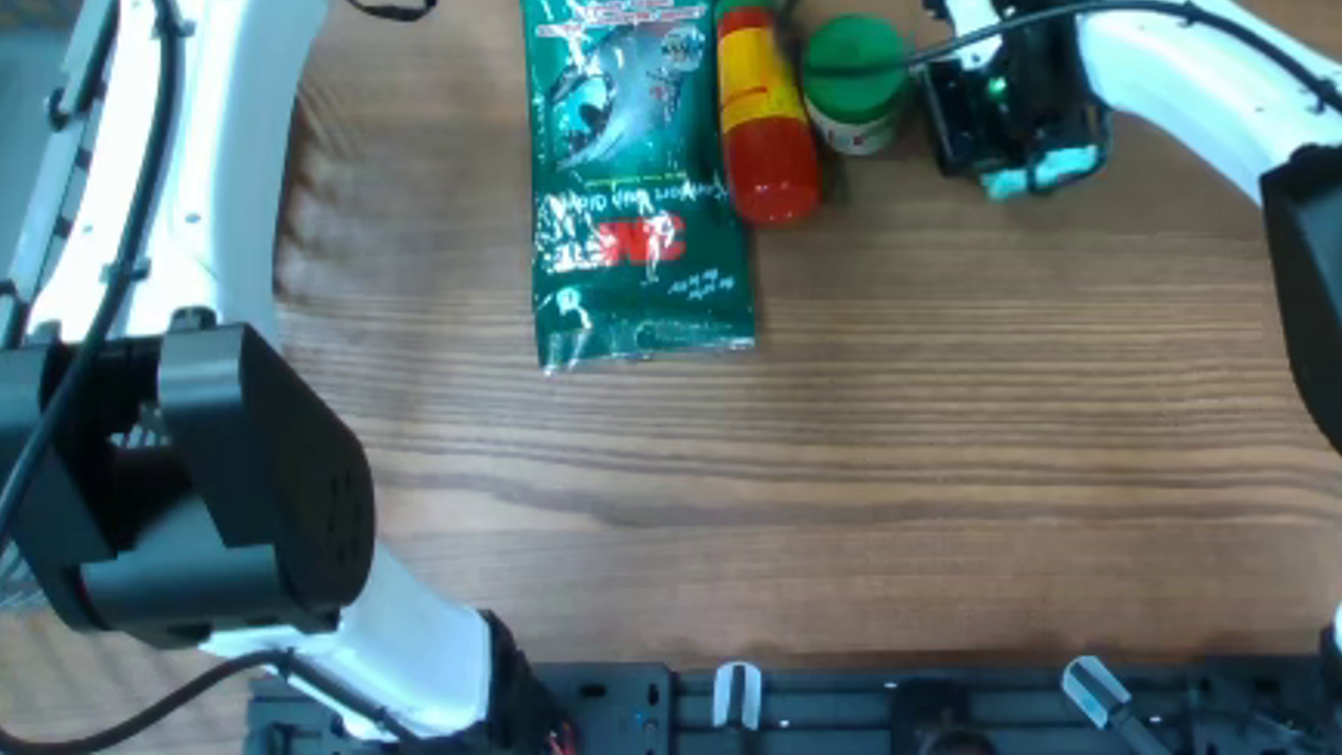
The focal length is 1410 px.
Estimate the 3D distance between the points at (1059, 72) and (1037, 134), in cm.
11.4
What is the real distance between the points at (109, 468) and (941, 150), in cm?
48.2
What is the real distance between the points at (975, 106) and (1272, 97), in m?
0.300
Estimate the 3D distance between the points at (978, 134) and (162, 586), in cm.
50.8
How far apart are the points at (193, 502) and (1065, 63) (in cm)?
43.0
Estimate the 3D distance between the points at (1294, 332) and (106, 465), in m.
0.427
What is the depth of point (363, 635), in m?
0.553
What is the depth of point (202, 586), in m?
0.466
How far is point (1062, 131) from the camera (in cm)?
86.1
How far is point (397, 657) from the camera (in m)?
0.593
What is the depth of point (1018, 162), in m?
0.854
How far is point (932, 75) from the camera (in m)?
0.842
